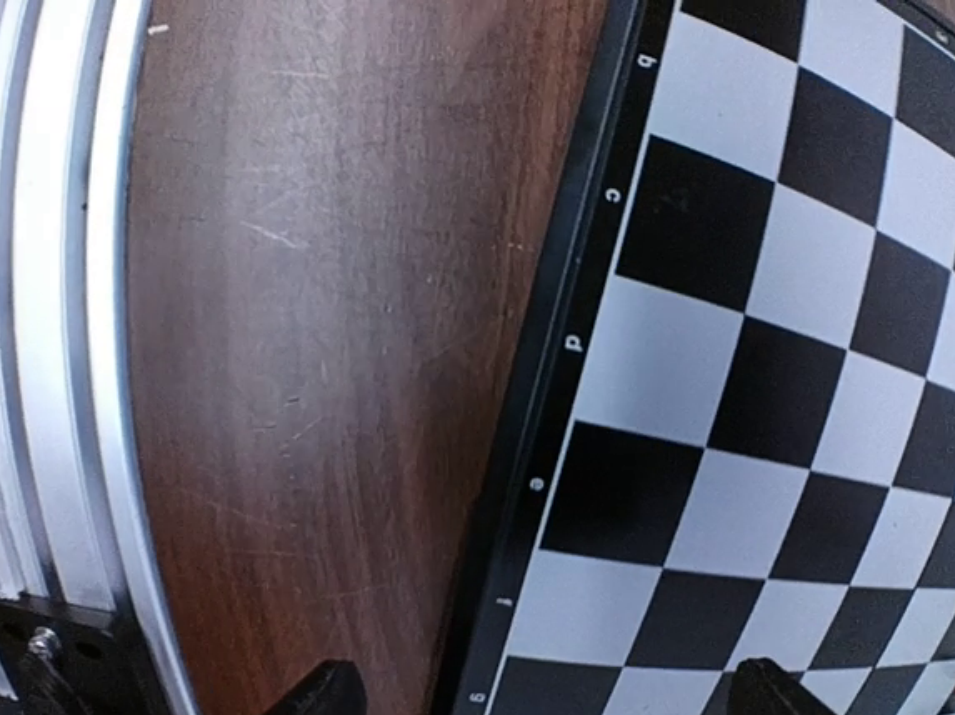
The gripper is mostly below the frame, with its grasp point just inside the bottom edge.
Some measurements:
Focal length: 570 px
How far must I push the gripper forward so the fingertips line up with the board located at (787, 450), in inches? around 2.0 in
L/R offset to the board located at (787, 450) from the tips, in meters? 0.059 m to the right
